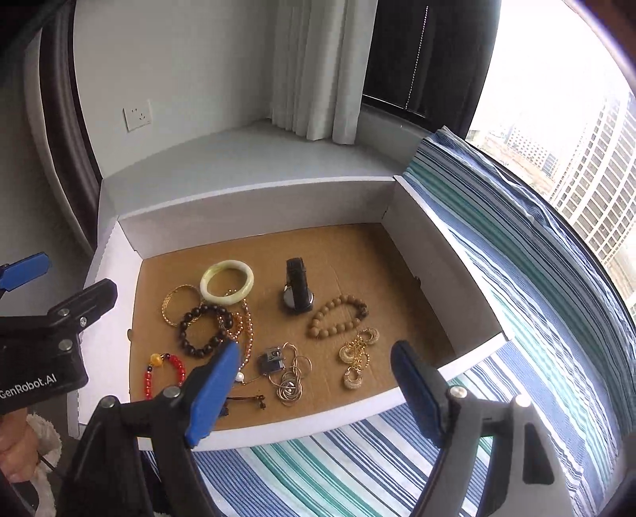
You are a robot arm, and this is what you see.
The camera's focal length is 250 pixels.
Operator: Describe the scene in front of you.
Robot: A shallow open box holding bracelets, a bangle, a watch and other small accessories sits on striped fabric beside a window. Tall buildings are visible outside, and black gripper parts reach in from the lower edge of the view. There is also a pale curtain and a wall socket in the background.
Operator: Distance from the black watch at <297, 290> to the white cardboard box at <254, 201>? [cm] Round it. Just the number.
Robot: 15
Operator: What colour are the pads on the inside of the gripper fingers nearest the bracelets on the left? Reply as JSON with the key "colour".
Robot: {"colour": "blue"}
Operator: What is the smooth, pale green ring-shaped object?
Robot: It is a bangle that looks like jade.
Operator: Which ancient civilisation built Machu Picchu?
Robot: The Inca
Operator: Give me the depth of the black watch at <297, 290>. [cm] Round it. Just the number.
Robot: 28
